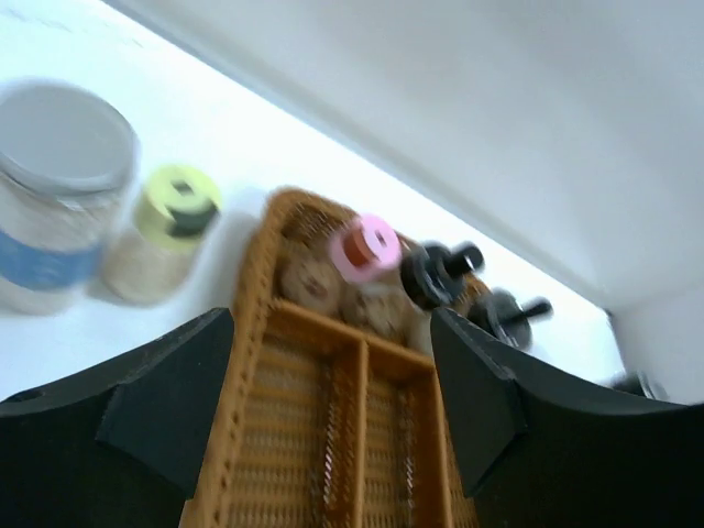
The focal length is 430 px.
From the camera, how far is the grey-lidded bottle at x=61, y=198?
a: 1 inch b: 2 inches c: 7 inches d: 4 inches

c

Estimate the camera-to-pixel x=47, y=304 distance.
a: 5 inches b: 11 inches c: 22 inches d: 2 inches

b

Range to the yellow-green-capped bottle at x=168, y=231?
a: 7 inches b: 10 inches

b

